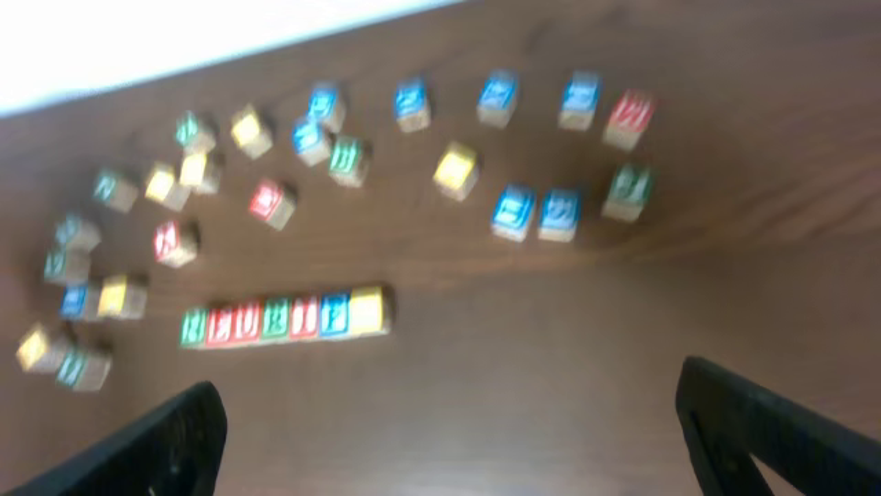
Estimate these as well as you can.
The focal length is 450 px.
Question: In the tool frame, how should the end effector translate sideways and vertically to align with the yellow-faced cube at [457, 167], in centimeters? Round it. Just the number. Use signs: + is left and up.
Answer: -2, -4

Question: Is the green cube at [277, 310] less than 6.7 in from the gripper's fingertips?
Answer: Nope

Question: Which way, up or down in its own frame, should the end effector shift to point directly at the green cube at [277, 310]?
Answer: down

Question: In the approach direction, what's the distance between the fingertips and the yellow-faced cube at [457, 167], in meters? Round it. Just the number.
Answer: 0.35

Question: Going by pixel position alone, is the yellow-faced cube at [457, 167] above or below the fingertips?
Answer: Above

